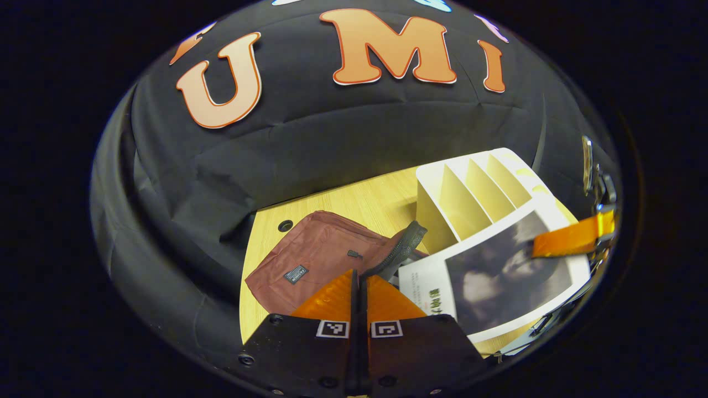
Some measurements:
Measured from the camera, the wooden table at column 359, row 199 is 59.7 centimetres away.
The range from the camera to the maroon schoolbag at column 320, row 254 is 35.9 centimetres.
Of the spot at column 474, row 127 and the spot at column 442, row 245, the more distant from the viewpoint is the spot at column 474, row 127.
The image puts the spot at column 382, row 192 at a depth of 60.5 centimetres.
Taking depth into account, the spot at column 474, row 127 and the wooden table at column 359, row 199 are 58.1 centimetres apart.
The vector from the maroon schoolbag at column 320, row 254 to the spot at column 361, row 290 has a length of 26.9 centimetres.
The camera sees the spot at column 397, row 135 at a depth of 51.4 centimetres.
